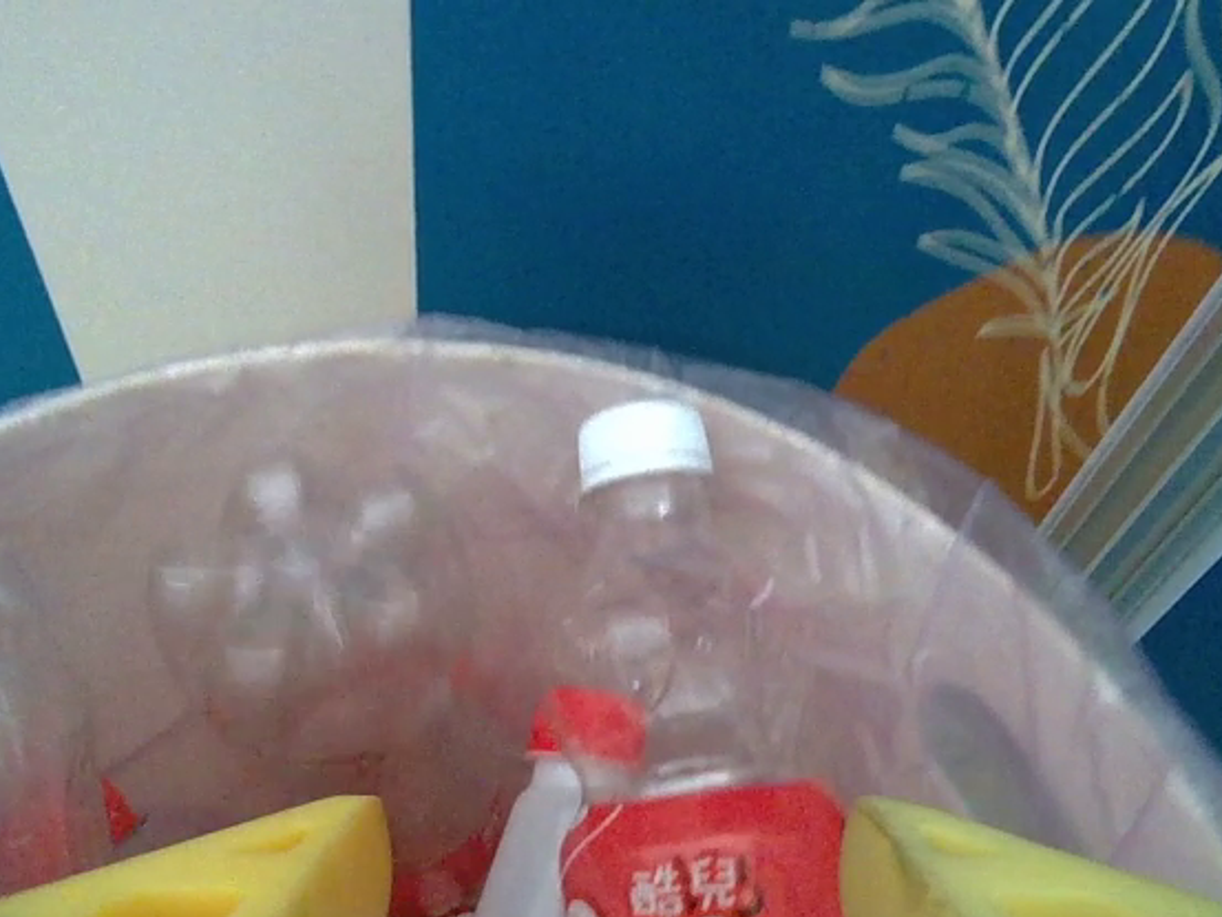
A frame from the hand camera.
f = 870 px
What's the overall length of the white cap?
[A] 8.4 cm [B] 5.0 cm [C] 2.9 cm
[C] 2.9 cm

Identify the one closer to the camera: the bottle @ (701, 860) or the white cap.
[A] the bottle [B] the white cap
[A] the bottle

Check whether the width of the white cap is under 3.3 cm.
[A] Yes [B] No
[A] Yes

